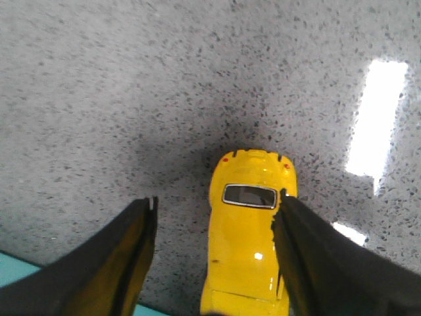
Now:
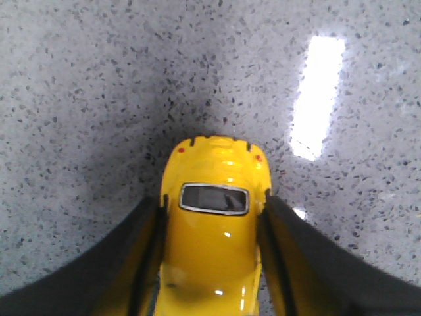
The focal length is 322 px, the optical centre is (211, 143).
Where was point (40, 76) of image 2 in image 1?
[132, 104]
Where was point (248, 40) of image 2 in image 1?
[290, 76]
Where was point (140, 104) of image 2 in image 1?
[203, 125]
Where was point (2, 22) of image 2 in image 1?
[108, 65]
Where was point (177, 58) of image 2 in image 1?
[233, 90]
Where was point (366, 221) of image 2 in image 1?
[393, 227]
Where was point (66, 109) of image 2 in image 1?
[149, 128]
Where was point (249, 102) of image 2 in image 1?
[290, 124]
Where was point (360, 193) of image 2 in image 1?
[386, 202]
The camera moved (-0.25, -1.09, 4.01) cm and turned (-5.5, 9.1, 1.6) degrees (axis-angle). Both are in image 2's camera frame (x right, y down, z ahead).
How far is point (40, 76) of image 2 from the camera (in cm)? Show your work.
Match in image 1: (132, 104)
Lens distortion: small
Corrected for the turn = (132, 104) rotated by (5.5, -9.1, -1.6) degrees = (72, 72)
Parallax in x = 72 − 40 = 32 px
Pixels from centre = 72 − 211 = -139 px
Depth = (focal length × move right − pixels from centre × move ahead) / parallax = (322 × (-0.25) − (-139) × 4.01) / 32 = (-80.5 − (-557.39)) / 32 = 476.89 / 32 = 14.9 cm
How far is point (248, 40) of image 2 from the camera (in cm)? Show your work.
Match in image 1: (290, 76)
Lens distortion: small
Corrected for the turn = (290, 76) rotated by (5.5, -9.1, -1.6) degrees = (236, 44)
Parallax in x = 236 − 248 = -12 px
Pixels from centre = 236 − 211 = 25 px
Depth = (focal length × move right − pixels from centre × move ahead) / parallax = (322 × (-0.25) − 25 × 4.01) / (-12) = (-80.5 − 100.25) / (-12) = -180.75 / (-12) = 15.1 cm
